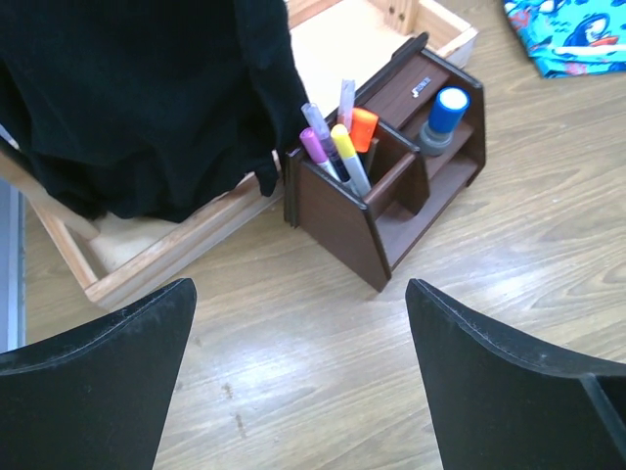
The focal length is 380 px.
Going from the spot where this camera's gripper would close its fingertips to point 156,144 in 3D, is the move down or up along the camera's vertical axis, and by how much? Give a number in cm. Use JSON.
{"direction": "up", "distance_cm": 8.4}

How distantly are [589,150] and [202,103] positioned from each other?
1.624 ft

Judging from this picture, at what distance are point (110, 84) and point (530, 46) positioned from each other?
0.57 meters

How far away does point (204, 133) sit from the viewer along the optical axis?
276 millimetres

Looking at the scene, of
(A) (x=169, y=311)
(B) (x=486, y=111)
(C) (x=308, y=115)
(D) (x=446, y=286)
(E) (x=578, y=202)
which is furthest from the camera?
(B) (x=486, y=111)

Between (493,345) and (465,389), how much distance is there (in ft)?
0.06

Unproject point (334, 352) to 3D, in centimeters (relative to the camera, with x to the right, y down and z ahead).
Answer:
(1.9, 11.5, 39.1)

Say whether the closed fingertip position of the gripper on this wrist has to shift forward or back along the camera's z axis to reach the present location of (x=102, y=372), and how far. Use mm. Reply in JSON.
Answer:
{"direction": "back", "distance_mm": 62}

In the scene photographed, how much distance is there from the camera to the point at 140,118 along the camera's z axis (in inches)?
9.59

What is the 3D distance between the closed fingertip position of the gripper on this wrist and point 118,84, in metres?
0.18

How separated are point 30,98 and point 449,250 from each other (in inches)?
15.75

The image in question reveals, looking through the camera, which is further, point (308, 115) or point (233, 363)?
point (233, 363)

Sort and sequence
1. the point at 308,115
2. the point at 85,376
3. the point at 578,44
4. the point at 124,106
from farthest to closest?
the point at 578,44
the point at 308,115
the point at 124,106
the point at 85,376

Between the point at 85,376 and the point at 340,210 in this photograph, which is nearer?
the point at 85,376

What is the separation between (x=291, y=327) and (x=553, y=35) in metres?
0.57

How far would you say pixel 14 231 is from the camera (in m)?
0.47

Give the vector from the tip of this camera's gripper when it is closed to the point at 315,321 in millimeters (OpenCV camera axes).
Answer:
(6, 67, 255)

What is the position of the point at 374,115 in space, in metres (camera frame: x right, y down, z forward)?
(0.052, -0.110, 0.336)

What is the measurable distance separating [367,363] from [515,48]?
51.7cm

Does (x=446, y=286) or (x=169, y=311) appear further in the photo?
(x=446, y=286)

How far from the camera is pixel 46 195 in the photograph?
1.156ft

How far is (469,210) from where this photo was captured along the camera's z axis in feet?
1.50

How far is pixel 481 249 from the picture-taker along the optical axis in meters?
0.44

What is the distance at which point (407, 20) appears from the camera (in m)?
0.55

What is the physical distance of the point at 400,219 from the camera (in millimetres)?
403

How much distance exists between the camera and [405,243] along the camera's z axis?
15.43 inches

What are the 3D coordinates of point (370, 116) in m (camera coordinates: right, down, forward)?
(0.048, -0.108, 0.335)
